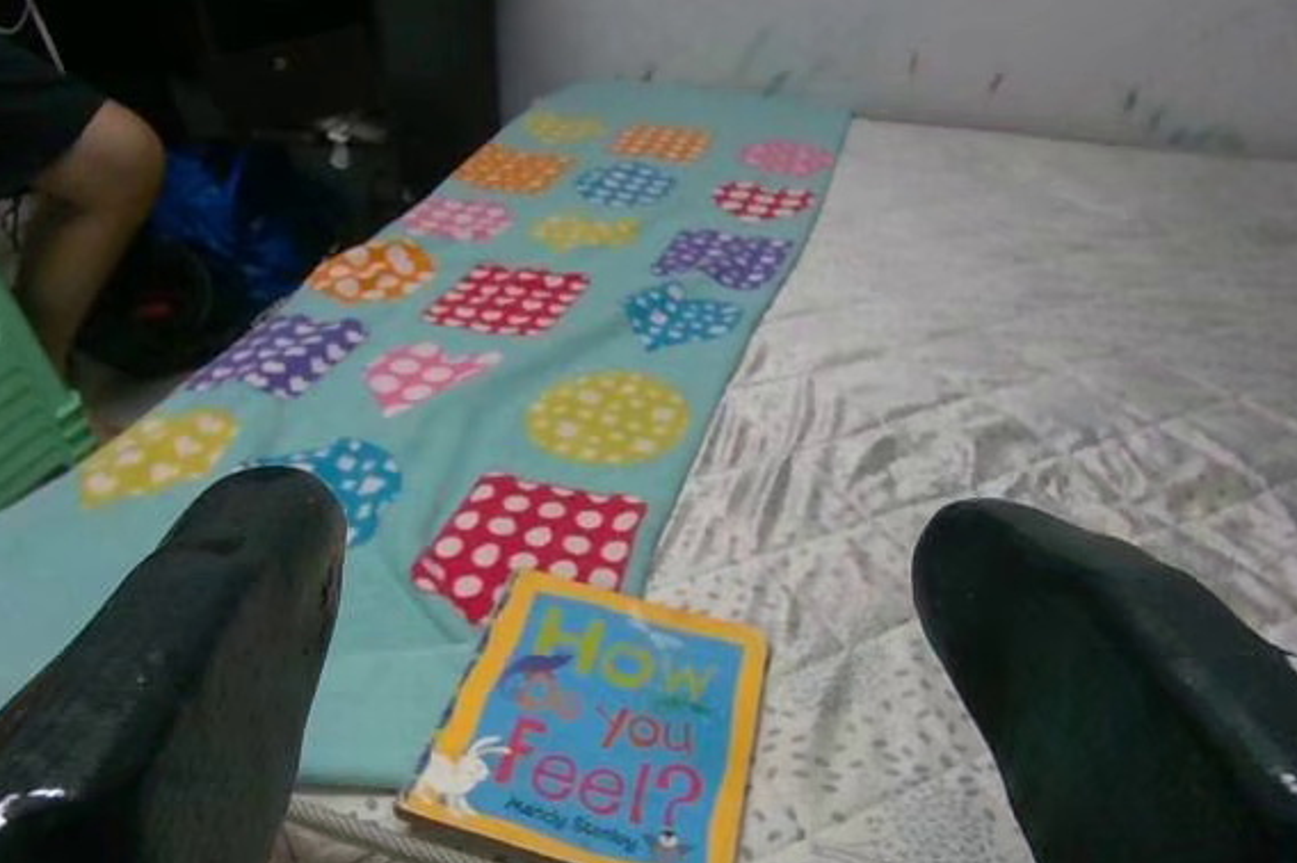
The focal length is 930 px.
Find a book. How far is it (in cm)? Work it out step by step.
Location: (594, 743)
Edge pixels: (459, 688), (747, 775)
Span in pixels = √((747 - 459)² + (775 - 688)²) = 301 px
Actual span ≈ 17.4 cm
Depth = focal length · actual span / span in pixels = 930 · 17.4 / 301 = 53.8 cm
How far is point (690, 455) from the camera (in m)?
0.755
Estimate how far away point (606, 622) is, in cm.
60.1
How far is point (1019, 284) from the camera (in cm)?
101.8
